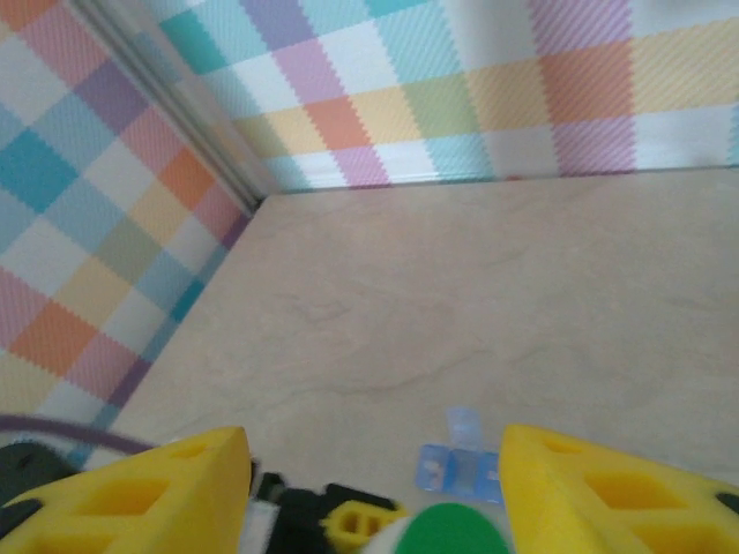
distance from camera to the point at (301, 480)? 0.488 m from the camera.
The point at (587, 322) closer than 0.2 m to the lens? no
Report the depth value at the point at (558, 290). The camera is 0.494 m from the point at (558, 290).
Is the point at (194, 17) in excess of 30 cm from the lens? yes
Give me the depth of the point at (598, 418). Roughly 0.398 m from the viewpoint.
